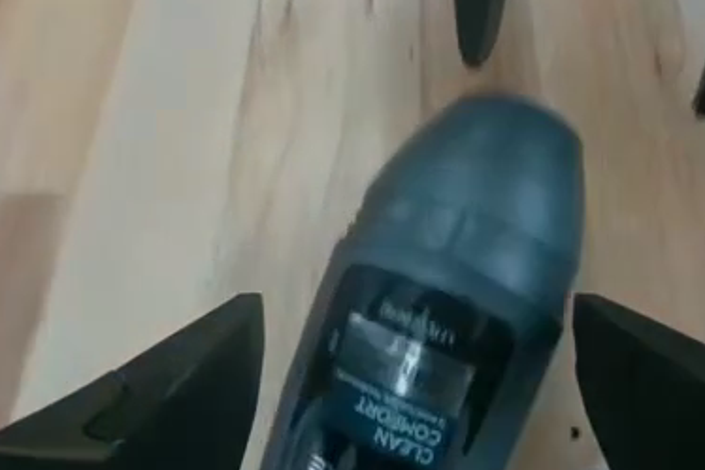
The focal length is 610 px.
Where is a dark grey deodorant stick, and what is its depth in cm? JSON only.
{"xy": [423, 338], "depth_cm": 10.2}
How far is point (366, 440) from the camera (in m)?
0.101
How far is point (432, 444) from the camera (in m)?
0.100
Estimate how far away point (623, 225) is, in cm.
15.1
